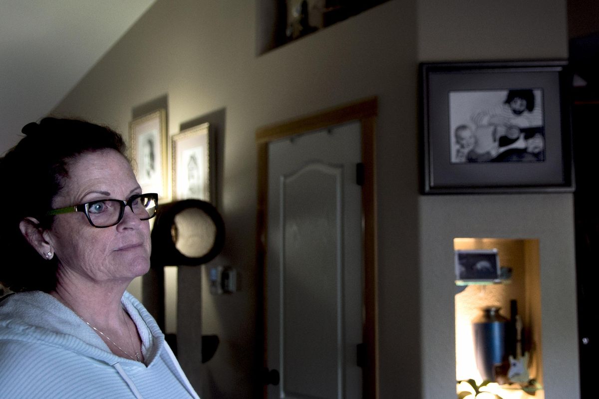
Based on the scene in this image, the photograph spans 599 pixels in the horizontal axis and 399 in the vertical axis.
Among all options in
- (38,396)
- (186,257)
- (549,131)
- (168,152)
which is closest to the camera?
(38,396)

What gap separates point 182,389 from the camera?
127 cm

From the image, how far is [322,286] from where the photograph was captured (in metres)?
2.92

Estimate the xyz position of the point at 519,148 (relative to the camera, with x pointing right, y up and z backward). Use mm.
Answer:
(923, 214, -2459)

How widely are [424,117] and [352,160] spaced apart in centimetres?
46

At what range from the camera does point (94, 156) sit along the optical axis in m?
1.20

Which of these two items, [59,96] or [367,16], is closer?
[367,16]

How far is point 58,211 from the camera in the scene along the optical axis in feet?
3.84

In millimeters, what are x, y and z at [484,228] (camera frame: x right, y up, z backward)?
(772, -120, -2449)

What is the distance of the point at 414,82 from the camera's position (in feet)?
8.23

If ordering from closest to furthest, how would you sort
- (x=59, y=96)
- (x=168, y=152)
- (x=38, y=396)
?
1. (x=38, y=396)
2. (x=168, y=152)
3. (x=59, y=96)

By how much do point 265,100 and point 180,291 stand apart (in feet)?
3.83

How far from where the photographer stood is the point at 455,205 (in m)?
2.47

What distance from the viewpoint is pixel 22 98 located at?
538cm

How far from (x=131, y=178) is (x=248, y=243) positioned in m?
2.24

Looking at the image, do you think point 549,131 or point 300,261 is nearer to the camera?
point 549,131

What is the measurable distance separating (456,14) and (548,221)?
3.10ft

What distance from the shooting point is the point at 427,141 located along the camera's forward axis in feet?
8.11

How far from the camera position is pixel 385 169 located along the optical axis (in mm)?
2631

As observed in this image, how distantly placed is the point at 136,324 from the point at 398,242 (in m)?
1.45

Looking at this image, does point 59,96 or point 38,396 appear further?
point 59,96

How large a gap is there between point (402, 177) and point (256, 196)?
110cm

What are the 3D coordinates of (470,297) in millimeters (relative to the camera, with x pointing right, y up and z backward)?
(747, -426, -2564)
